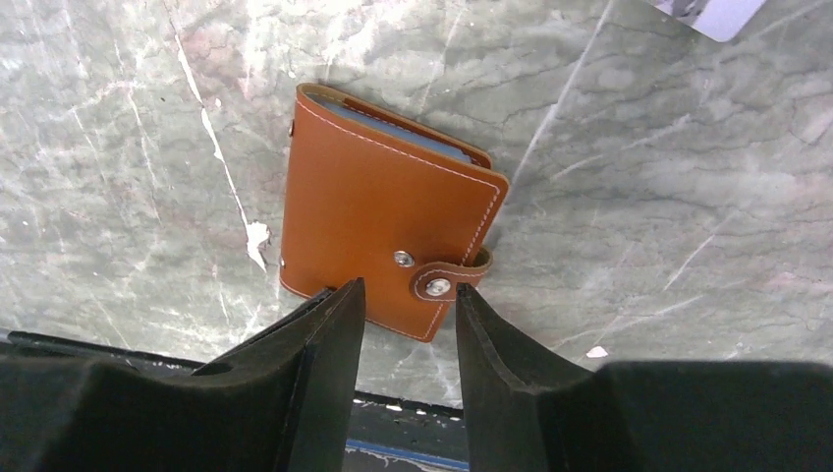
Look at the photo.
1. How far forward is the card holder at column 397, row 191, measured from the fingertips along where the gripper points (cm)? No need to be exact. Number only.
3
